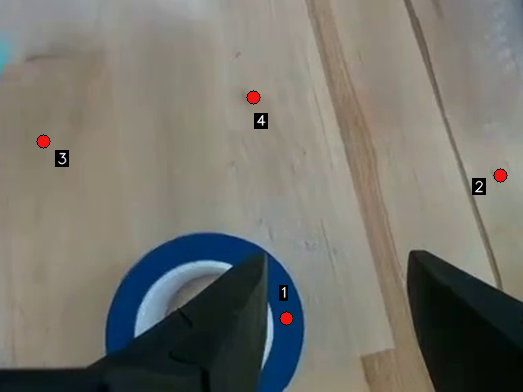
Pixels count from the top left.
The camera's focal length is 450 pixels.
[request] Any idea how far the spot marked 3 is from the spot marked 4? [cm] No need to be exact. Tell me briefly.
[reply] Just about 8 cm.
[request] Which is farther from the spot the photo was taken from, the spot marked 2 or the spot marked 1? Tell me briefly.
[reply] The spot marked 2, by depth.
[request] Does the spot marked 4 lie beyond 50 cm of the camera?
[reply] No.
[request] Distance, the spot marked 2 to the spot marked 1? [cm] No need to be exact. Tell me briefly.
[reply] It's about 10 cm.
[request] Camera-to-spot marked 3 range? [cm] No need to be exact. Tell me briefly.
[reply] About 19 cm from the camera.
